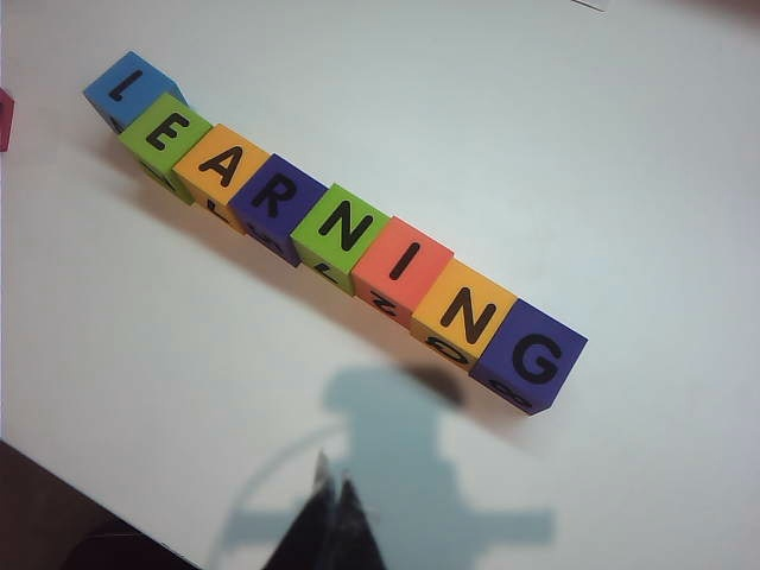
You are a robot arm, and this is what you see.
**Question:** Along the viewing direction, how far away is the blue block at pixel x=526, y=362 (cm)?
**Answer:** 33.6 cm.

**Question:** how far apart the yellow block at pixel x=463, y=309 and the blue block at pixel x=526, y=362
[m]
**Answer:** 0.051 m.

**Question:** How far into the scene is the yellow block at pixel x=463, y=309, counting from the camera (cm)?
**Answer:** 34.9 cm.

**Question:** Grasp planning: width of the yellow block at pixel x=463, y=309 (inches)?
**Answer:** 2.0 in.

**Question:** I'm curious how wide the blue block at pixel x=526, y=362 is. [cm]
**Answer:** 5.0 cm.

